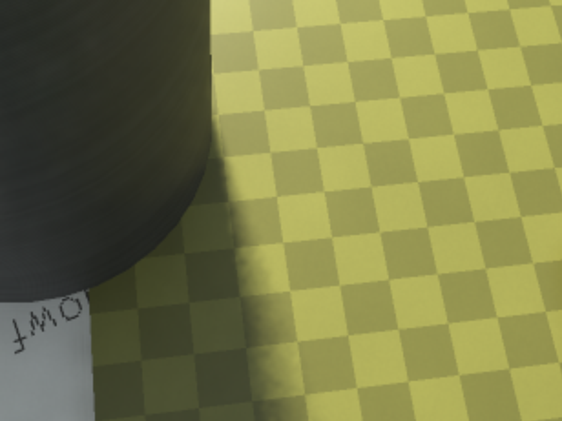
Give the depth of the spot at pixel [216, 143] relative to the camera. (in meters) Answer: The depth is 0.206 meters.
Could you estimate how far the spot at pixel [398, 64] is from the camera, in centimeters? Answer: Looks like 21.6 centimeters.
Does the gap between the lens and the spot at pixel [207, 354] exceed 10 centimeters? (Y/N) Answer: Y
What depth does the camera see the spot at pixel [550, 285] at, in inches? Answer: Estimated at 7.9 inches.
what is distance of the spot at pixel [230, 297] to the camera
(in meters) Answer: That's 0.194 meters.
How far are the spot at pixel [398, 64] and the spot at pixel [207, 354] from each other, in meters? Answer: It comes to 0.082 meters.
